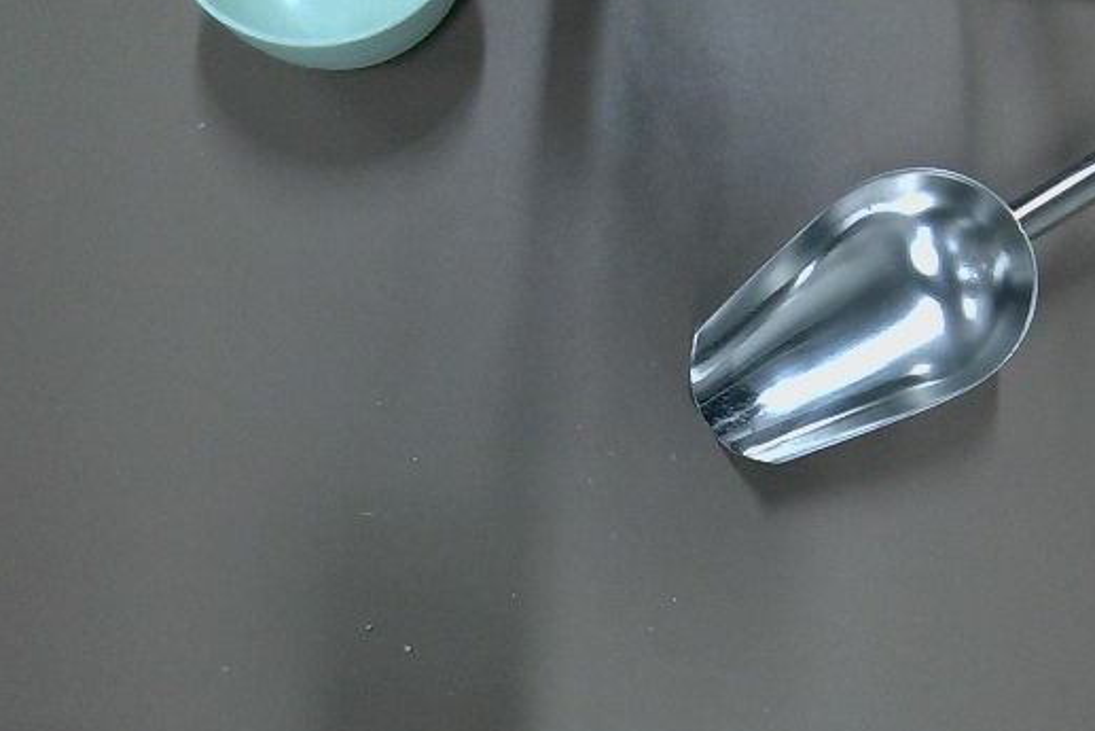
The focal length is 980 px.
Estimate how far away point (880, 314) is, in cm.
40.9
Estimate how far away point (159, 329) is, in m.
0.442
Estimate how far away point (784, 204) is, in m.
0.446
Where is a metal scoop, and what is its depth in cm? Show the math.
Pixel: (894, 301)
Opposite edges: (915, 169), (1009, 357)
Size in pixels = sqrt((1009 - 915)^2 + (357 - 169)^2) = 210 px
Real size: about 8.8 cm
Distance = focal length * real size / size in pixels = 980 * 8.8 / 210 = 41.1 cm
